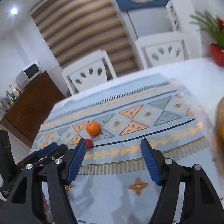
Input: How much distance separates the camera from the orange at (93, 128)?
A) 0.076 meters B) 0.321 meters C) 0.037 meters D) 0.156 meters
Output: B) 0.321 meters
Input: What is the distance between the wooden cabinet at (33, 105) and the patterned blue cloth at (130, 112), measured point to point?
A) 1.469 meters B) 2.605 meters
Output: A) 1.469 meters
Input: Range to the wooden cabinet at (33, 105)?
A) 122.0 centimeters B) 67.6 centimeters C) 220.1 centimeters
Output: A) 122.0 centimeters
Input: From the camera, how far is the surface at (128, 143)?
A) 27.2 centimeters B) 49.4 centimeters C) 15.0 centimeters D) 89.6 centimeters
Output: A) 27.2 centimeters
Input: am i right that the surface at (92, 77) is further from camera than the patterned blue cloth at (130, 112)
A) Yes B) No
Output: A) Yes
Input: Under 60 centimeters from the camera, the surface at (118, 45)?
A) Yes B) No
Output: B) No
